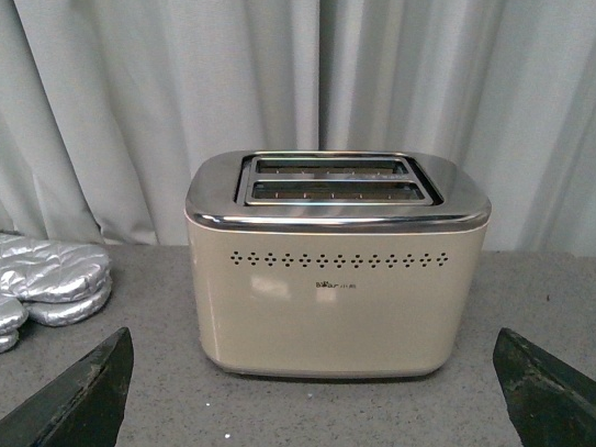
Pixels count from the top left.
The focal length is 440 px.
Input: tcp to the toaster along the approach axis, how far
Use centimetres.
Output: The toaster lies ahead of the gripper tips, along the gripper axis, by 20.5cm.
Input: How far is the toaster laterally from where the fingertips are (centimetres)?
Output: The off-center distance of the toaster from the gripper centerline is 4.4cm to the right.
